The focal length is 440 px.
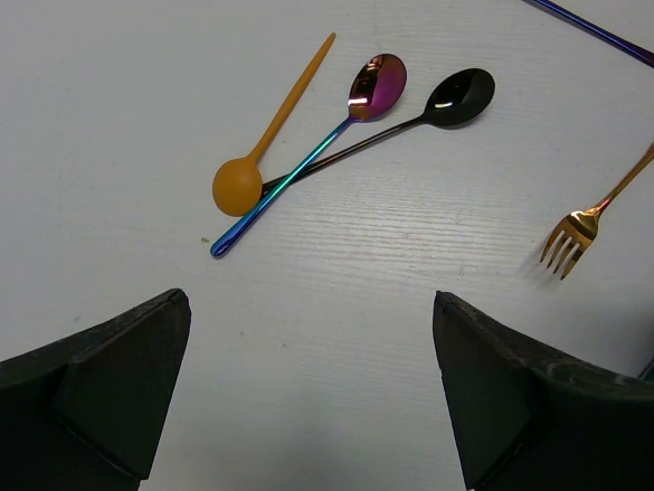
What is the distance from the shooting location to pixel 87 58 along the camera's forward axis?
1.278 feet

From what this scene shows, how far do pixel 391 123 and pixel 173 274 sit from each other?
0.692 ft

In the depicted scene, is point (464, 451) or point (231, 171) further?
point (231, 171)

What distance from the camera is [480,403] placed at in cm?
10.2

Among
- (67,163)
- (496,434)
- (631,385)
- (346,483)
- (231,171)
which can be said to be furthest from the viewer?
(67,163)

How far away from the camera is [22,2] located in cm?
40.7

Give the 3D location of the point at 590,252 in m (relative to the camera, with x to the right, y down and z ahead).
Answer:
(0.194, 0.005, 0.321)

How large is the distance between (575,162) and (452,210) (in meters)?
0.101

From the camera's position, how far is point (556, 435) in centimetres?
6.8

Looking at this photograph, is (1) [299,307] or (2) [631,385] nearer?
(2) [631,385]

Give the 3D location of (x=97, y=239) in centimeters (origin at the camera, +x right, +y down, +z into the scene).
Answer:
(-18.8, -0.5, 35.7)

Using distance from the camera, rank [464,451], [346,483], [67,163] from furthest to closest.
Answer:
[67,163]
[346,483]
[464,451]

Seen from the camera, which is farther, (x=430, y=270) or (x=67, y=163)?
(x=67, y=163)

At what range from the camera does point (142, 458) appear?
11.1 cm

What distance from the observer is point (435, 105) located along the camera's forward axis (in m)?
0.337

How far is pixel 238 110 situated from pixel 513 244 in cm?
24.4

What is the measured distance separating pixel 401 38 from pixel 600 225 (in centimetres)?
21.5

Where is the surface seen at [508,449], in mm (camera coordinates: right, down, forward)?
(36, 40, 86)

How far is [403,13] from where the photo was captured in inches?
14.55

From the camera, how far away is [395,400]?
31.4cm

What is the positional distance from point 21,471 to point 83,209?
33.9 centimetres

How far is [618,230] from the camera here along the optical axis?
0.322m

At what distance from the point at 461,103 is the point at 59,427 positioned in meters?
0.325
